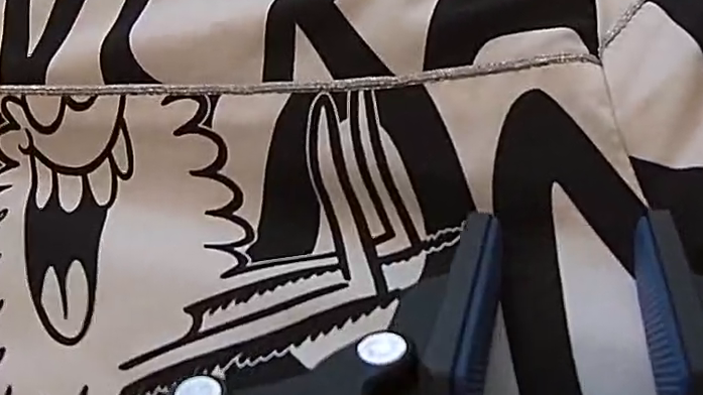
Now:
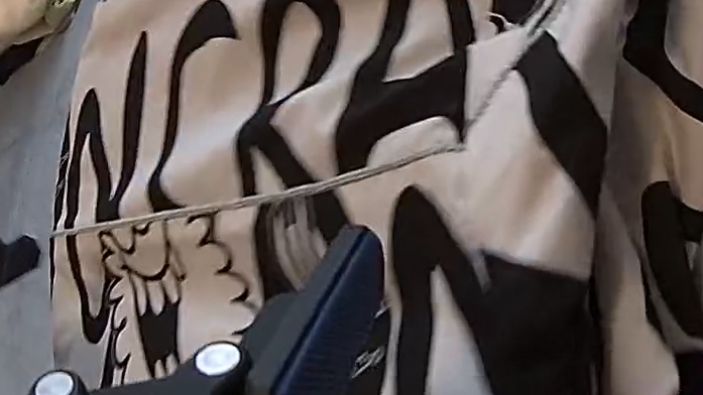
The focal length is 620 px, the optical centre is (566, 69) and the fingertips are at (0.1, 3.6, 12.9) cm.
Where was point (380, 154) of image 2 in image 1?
[492, 53]
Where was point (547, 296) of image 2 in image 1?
out of view
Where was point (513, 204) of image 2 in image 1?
[672, 116]
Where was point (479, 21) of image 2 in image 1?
out of view
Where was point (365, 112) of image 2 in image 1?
[464, 11]
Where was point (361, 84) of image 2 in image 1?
out of view
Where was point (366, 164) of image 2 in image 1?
[473, 62]
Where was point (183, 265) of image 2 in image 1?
[134, 158]
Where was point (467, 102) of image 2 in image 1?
[599, 20]
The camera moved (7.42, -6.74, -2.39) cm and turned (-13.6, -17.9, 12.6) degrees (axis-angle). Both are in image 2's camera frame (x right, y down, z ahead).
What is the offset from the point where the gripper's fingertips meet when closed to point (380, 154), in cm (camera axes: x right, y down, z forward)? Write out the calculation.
Match in image 1: (492, 53)
Lens distortion: small
Without the rotation = (492, 53) rotated by (13.6, 17.9, -12.6) degrees = (669, -104)
Parallax in x = 669 - 380 = 289 px
Pixels from centre = 669 - 566 = 103 px
Depth = (focal length * move right - pixels from centre * move ahead) / parallax = (620 * 7.42 - 103 * (-2.39)) / 289 = (4600.4 - (-246.17)) / 289 = 4846.57 / 289 = 16.8 cm
Right of the camera ≈ -5.3 cm
Down from the camera ≈ 2.4 cm
From the fingertips = (right, down, depth) - fingertips = (-5.3, 2.4, 16.8) - (0.1, 3.6, 12.9) = (-5.4, -1.2, 3.9) cm
Would closing now pinch that exact spot? no
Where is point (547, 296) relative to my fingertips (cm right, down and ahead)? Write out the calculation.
Match in image 1: out of view, so can't triangulate
Depth ≈ 13.5 cm
Right of the camera ≈ -0.5 cm
Down from the camera ≈ 5.2 cm
From the fingertips = (right, down, depth) - fingertips = (-0.5, 5.2, 13.5) - (0.1, 3.6, 12.9) = (-0.6, 1.6, 0.6) cm
Would closing now pinch that exact spot? maybe
